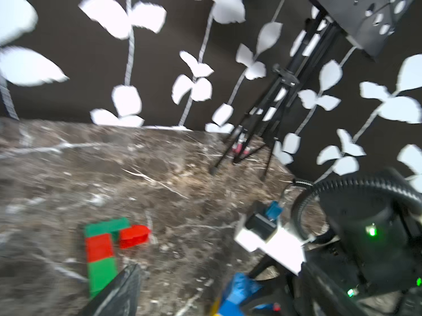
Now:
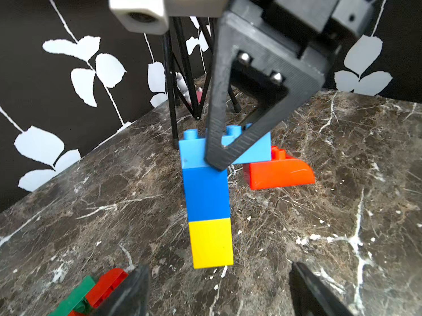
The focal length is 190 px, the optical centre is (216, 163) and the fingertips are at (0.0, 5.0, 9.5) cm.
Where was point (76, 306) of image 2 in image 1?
[111, 232]
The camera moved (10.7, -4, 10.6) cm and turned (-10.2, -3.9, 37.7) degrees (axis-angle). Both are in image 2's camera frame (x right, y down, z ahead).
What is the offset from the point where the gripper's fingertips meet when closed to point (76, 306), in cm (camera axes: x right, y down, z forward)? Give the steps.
Same point in image 1: (111, 232)
Lens distortion: small
Without the rotation = (111, 232) rotated by (10.2, 3.9, -37.7) degrees = (180, 237)
Parallax in x = 180 − 76 = 104 px
Pixels from centre = 180 − 216 = -36 px
Depth = (focal length × move right − pixels from centre × move ahead) / parallax = (190 × 10.7 − (-36) × 10.6) / 104 = (2033 − (-381.6)) / 104 = 2414.6 / 104 = 23.2 cm
Right of the camera ≈ -17.1 cm
Down from the camera ≈ 16.4 cm
From the fingertips = (right, down, depth) − fingertips = (-17.1, 16.4, 23.2) − (0.0, 5.0, 9.5) = (-17.1, 11.4, 13.7) cm
Between the fingers? no
